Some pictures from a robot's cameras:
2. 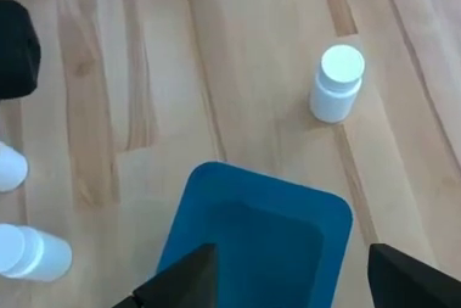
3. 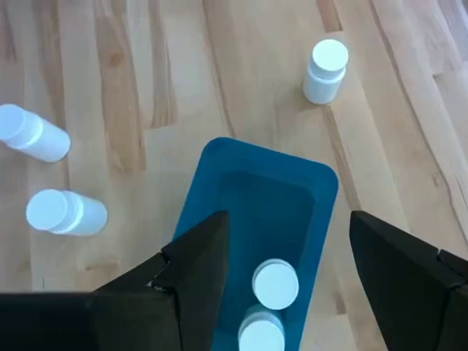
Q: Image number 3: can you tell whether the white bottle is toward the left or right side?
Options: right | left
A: left
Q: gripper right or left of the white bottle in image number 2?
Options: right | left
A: left
